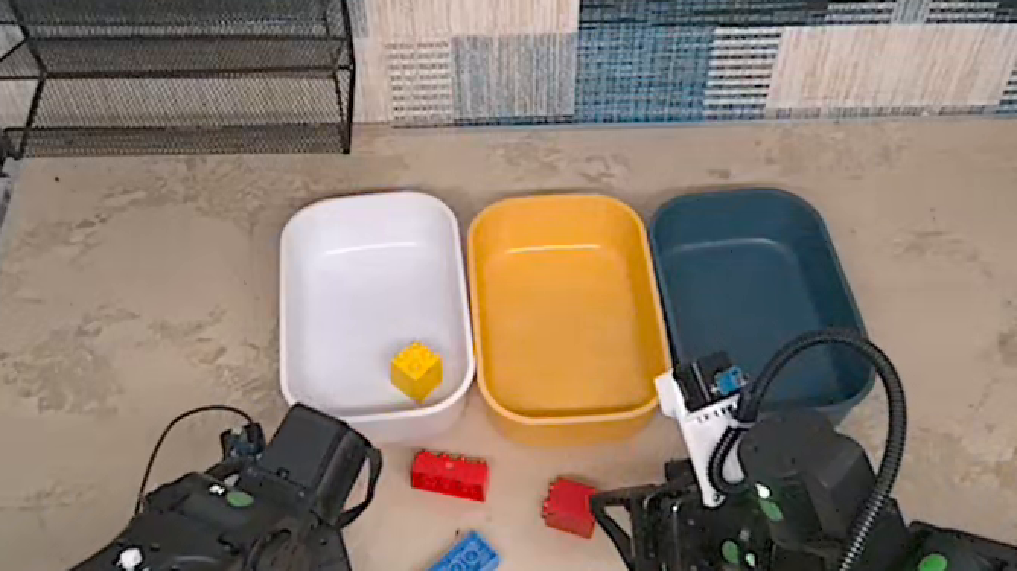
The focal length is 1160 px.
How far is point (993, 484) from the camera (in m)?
0.973
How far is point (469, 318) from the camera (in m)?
1.003
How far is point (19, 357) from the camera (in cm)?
106.4
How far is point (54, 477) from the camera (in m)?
0.984
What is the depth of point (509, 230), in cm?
107.0
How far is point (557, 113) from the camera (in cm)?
126.5
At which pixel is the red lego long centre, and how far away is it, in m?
(430, 471), 0.962 m
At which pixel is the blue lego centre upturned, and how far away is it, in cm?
(462, 568), 90.8 cm
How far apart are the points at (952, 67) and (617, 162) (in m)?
0.372
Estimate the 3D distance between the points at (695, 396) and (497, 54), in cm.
55.9
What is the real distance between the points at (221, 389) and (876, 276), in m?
0.630
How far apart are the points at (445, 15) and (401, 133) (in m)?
0.151
